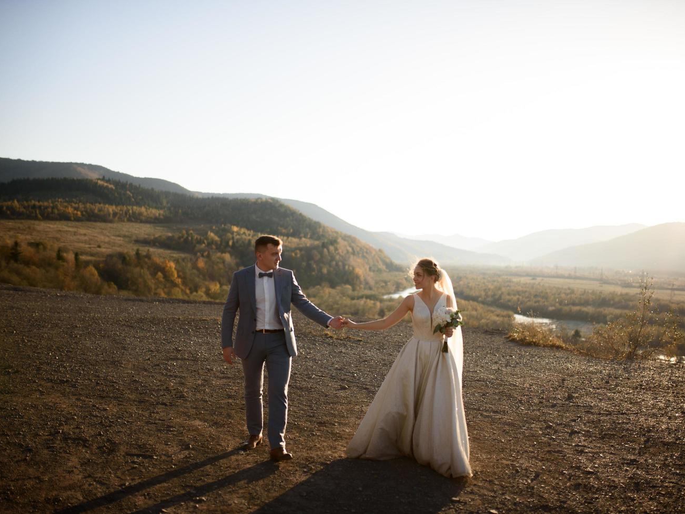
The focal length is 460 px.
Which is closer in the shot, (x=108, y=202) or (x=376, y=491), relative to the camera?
(x=376, y=491)

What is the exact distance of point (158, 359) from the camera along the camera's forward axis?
9.89 m

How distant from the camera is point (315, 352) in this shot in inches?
459

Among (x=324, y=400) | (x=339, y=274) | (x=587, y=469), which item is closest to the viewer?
(x=587, y=469)

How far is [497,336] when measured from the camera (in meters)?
15.8

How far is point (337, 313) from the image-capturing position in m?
27.7

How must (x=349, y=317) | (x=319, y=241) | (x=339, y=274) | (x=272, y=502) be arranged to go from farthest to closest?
(x=319, y=241), (x=339, y=274), (x=349, y=317), (x=272, y=502)

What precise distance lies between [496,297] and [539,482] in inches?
2141

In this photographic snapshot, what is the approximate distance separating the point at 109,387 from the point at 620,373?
10543 mm

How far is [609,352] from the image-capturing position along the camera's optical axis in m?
13.6

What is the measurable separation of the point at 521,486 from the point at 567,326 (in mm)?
35299

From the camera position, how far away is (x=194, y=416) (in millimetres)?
6428

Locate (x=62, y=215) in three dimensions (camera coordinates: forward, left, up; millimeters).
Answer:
(56278, 33593, 4909)

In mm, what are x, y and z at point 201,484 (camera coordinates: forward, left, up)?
(4382, 1326, -2144)

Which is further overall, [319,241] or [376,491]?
[319,241]

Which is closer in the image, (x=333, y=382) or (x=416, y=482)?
(x=416, y=482)

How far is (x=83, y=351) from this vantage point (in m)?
10.3

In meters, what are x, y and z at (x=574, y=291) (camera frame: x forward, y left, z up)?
(61.56, -31.54, -4.69)

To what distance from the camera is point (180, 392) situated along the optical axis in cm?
760

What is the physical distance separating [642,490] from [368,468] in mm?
2709

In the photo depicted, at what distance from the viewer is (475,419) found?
675cm

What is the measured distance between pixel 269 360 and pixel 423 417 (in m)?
1.76

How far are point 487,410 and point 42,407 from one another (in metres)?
6.46
